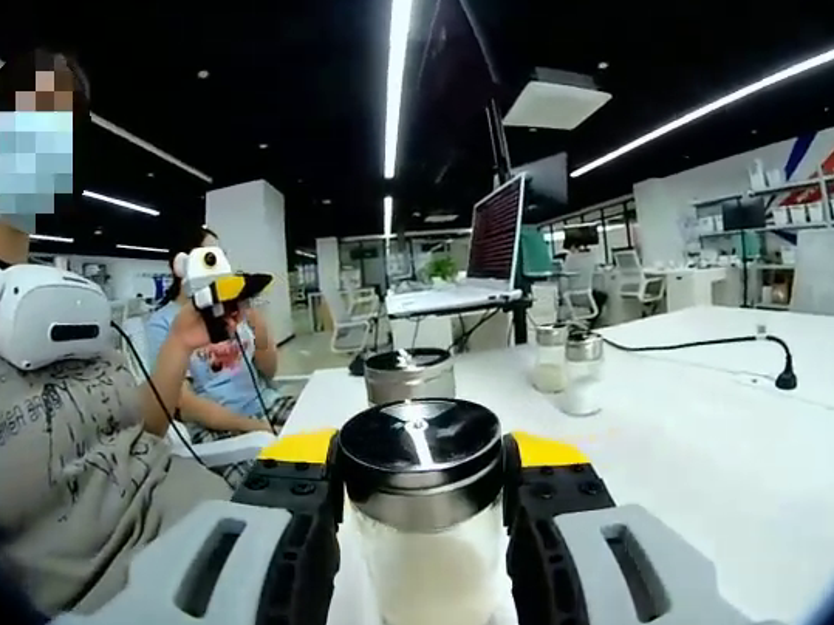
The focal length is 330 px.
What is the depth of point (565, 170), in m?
1.726
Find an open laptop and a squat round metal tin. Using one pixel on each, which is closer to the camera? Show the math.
Open laptop: at (478, 262), depth ≈ 84.7 cm
Squat round metal tin: at (409, 375), depth ≈ 17.4 cm
Depths: 17.4 < 84.7
Closer to the camera: squat round metal tin
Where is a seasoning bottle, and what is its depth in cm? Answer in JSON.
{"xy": [420, 537], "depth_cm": 7.4}
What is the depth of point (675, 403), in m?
0.281
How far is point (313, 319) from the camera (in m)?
5.250
